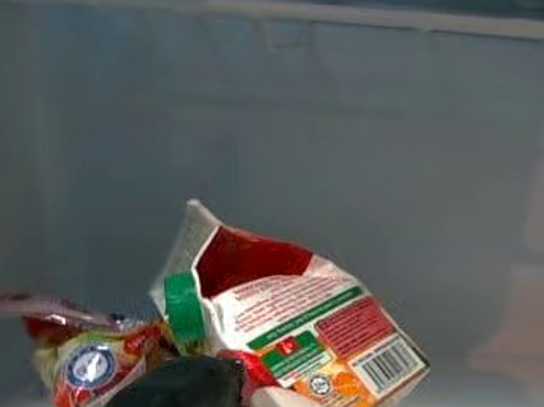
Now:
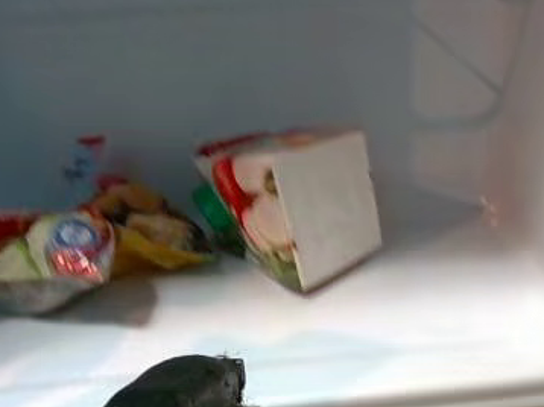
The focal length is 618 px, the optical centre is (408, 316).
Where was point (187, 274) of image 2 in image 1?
hidden
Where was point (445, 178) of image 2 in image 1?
[541, 311]
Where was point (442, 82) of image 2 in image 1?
out of view
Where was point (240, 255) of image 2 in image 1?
hidden
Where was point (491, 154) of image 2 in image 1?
out of view
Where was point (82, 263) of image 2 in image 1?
hidden
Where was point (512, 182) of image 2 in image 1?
out of view
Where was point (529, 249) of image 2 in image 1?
out of view
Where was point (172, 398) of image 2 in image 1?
on the gripper
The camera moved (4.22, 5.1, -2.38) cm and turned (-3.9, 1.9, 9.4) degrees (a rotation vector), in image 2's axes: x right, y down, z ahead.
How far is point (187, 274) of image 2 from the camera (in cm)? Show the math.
In image 1: hidden, so can't triangulate
Depth ≈ 34.4 cm
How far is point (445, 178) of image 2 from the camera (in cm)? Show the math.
In image 1: (541, 311)
Lens distortion: small
With the camera's turn undone = (541, 311) rotated by (3.9, -1.9, -9.4) degrees = (514, 249)
Shift in y = 249 - 178 = 71 px
Pixels from centre = 249 - 316 = -67 px
Depth = (focal length * move down - pixels from centre * move ahead) / shift = (618 * 5.1 - (-67) * (-2.38)) / 71 = (3151.8 - 159.46) / 71 = 2992.34 / 71 = 42.1 cm
